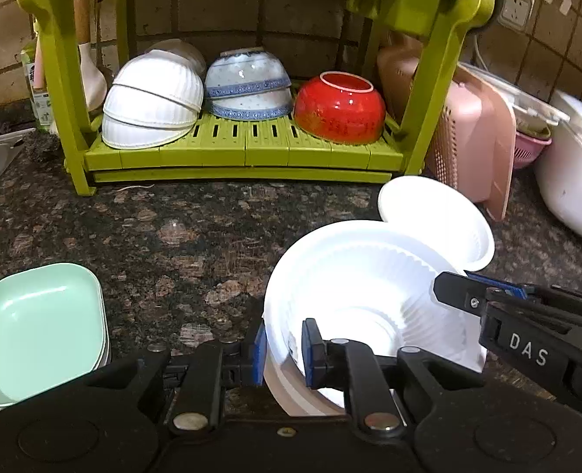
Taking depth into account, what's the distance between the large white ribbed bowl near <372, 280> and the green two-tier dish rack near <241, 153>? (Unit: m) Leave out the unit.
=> 0.216
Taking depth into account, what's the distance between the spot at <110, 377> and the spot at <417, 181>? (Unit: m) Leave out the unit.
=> 0.332
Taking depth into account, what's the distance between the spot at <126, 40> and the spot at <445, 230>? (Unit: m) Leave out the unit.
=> 0.530
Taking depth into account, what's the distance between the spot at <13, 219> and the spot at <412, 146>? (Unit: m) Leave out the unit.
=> 0.512
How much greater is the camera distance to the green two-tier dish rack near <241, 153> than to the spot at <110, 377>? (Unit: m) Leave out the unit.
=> 0.278
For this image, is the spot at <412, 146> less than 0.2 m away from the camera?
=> No.
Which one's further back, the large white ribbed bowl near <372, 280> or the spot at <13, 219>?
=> spot at <13, 219>
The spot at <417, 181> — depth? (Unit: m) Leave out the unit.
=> 0.330
